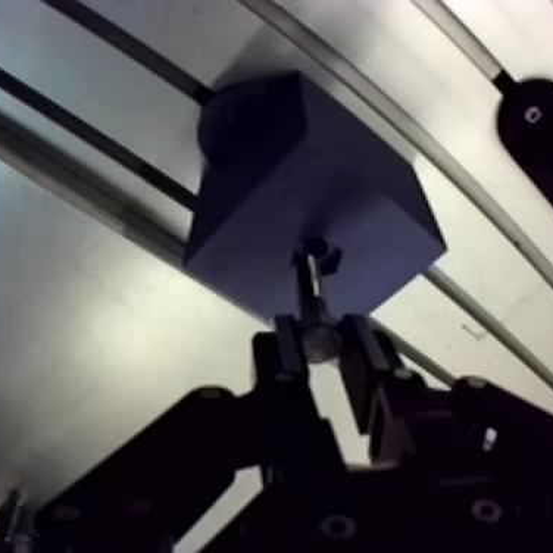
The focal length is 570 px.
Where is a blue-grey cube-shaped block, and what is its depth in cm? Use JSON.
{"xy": [306, 180], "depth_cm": 19.2}
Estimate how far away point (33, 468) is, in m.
0.44
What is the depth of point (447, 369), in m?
0.35
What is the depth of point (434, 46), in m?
0.22
